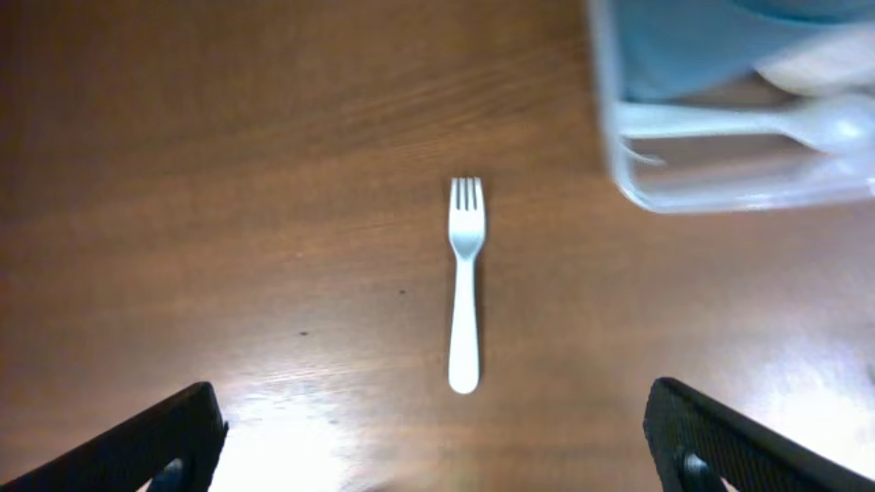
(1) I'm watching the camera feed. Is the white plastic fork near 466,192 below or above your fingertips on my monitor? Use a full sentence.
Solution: The white plastic fork near 466,192 appears above the fingertips in the image.
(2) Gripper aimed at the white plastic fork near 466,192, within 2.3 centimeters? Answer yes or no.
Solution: No.
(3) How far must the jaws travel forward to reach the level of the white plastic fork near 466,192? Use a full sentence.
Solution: In the gripper's forward direction, the gap from the tips to the white plastic fork near 466,192 measures 0.228 meters.
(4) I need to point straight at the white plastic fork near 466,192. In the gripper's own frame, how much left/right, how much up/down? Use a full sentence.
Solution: The sideways and vertical offset from the gripper's axis to the white plastic fork near 466,192 is 0.020 meters to the right and 0.031 meters down.
